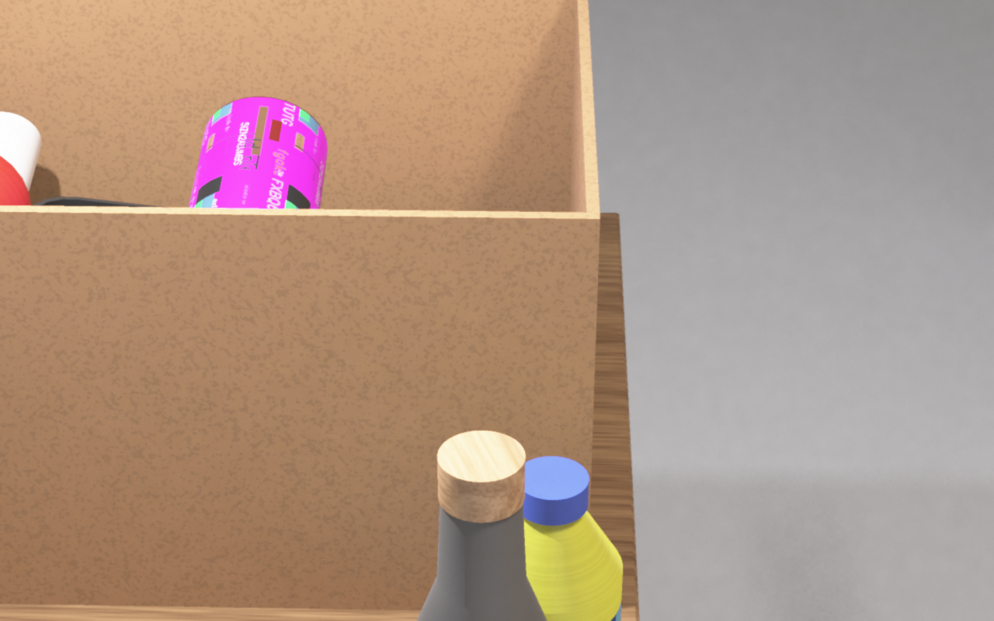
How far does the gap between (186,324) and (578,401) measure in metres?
0.181

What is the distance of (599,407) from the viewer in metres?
1.071

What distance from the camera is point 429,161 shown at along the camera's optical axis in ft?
3.668

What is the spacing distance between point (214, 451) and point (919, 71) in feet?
8.921

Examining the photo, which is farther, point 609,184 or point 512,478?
point 609,184

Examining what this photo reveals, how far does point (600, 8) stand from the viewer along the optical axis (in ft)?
11.965

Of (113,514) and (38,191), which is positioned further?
(38,191)

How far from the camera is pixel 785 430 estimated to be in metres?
2.407

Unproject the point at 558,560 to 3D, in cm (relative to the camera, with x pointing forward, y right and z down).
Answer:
(75.7, 2.5, 10.2)

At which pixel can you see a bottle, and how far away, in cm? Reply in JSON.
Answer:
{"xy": [568, 546], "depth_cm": 75.7}

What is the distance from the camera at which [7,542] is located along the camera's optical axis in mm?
901

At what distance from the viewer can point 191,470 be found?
2.875 ft

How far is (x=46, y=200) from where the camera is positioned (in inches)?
40.83

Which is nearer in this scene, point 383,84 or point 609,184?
point 383,84

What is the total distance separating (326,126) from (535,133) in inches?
4.89

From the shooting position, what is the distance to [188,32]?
1078 mm

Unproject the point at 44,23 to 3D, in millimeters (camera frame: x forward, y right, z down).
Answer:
(1078, -262, -166)

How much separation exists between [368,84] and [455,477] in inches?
20.09
